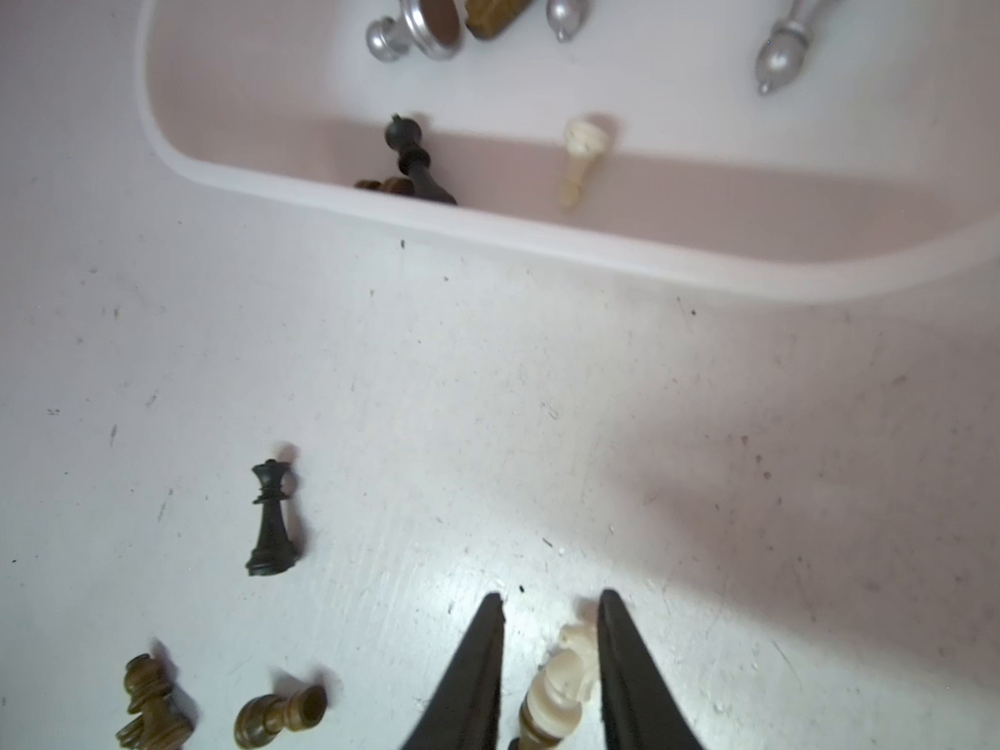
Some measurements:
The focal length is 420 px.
Along the gripper's pointing direction, would the black queen at (271, 519) lie beyond a 1 inch advance? yep
Along the gripper's pointing direction, would the loose bronze pawn at (278, 711) lie beyond a 2.3 inches advance? nope
Say whether the loose bronze pawn at (278, 711) is left of the gripper. yep
Relative to where the hand is now, is the black queen at (271, 519) left or right? left
